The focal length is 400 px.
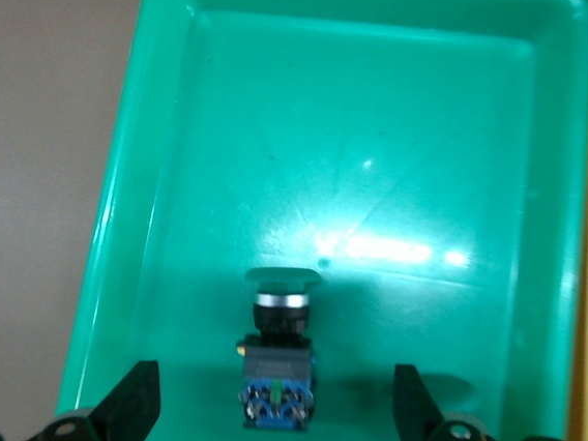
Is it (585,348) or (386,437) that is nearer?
(585,348)

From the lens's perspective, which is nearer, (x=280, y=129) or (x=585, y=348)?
(x=585, y=348)

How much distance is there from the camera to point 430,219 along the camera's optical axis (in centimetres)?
22.3

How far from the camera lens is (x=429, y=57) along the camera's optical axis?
237mm

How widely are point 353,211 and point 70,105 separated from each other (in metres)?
0.190

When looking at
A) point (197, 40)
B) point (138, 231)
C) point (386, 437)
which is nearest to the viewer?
point (386, 437)

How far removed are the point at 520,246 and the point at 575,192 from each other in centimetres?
3.9

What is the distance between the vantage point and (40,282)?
0.244 metres

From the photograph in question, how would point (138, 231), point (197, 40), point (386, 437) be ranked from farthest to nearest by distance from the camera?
point (197, 40) > point (138, 231) > point (386, 437)

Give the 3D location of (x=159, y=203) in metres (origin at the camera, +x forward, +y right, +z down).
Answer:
(0.242, -0.080, -0.010)

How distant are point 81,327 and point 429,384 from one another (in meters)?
0.187

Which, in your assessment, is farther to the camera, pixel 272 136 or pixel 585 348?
pixel 272 136

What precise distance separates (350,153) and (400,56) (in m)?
0.067

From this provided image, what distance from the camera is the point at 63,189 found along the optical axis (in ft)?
0.822

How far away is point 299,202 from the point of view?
0.233 m

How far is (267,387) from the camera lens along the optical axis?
195 mm

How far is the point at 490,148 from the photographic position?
22.5cm

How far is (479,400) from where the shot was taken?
0.207m

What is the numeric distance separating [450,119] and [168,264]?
18.5 centimetres

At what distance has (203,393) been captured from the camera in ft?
0.740

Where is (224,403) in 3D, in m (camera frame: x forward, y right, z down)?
(0.224, -0.039, 0.103)

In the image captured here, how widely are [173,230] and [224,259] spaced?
0.117 ft

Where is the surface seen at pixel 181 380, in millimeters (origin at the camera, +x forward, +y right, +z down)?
(227, -64, 91)
